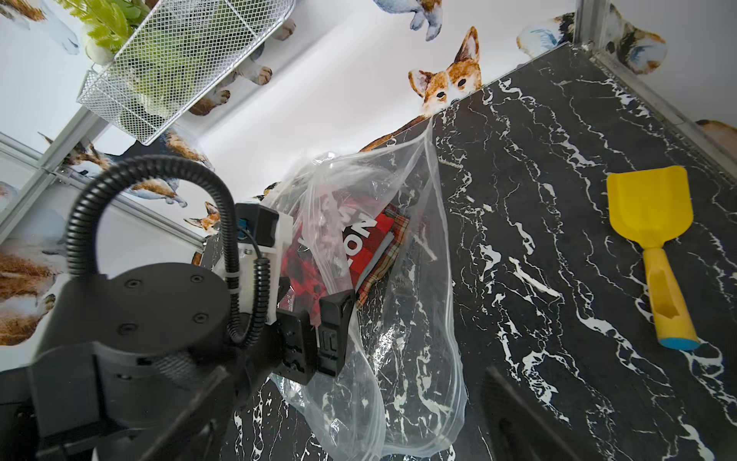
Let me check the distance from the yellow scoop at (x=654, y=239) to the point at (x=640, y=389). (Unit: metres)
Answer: About 0.156 m
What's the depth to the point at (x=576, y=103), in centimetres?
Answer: About 42.7 cm
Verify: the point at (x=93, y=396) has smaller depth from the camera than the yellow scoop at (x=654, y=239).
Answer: Yes
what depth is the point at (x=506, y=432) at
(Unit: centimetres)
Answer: About 7.7 cm
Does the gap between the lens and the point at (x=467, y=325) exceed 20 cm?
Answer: Yes
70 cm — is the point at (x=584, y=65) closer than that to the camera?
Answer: Yes
